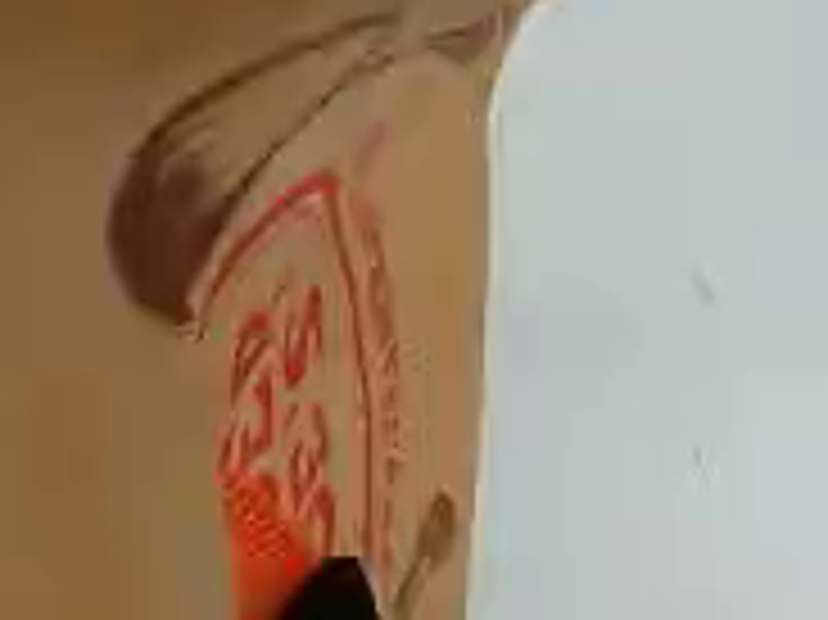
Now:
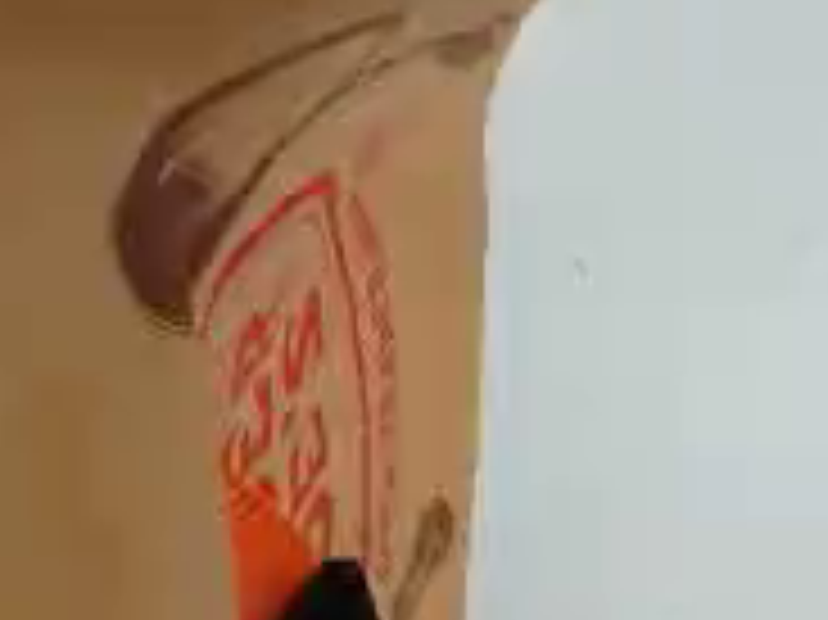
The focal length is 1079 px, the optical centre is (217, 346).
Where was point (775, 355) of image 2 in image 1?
out of view
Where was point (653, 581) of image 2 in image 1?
out of view
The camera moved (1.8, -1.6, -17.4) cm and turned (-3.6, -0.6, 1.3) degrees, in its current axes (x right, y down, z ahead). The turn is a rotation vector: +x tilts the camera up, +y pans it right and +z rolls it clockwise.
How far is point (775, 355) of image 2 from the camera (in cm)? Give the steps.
In image 1: out of view, so can't triangulate
Depth ≈ 77.7 cm
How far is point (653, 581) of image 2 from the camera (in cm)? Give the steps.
In image 1: out of view, so can't triangulate
Depth ≈ 83.0 cm
